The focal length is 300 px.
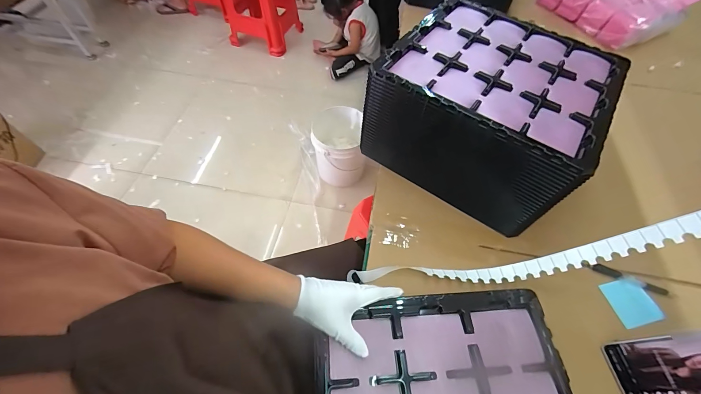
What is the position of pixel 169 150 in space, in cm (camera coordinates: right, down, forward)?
(-93.7, -24.2, 155.3)

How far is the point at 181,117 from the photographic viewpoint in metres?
1.648

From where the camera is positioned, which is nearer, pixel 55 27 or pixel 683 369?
pixel 683 369

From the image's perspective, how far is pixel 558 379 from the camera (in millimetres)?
405

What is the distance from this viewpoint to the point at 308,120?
1726 mm

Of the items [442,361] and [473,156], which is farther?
[473,156]

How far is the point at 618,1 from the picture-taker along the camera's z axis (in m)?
0.945

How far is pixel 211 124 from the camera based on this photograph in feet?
5.316

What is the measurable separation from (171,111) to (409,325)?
5.884ft

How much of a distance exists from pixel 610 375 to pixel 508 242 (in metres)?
0.242

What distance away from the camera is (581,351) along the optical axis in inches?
18.48

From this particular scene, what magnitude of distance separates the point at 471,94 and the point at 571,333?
1.382 ft

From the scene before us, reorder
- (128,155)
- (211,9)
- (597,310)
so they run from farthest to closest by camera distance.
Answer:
(211,9) → (128,155) → (597,310)

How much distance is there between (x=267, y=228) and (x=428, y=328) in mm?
1121

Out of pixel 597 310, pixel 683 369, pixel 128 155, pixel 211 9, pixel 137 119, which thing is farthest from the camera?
pixel 211 9

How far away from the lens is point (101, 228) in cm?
27.8

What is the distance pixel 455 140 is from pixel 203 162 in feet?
4.536

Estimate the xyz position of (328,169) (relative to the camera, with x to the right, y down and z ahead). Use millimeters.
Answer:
(-102, -129, 1398)

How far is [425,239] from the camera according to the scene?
1.917 ft

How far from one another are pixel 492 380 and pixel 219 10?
2.322 metres

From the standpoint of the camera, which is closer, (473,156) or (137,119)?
(473,156)

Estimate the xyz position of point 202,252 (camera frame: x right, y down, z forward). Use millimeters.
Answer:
(-196, 74, 395)

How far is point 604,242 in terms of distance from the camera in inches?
17.68
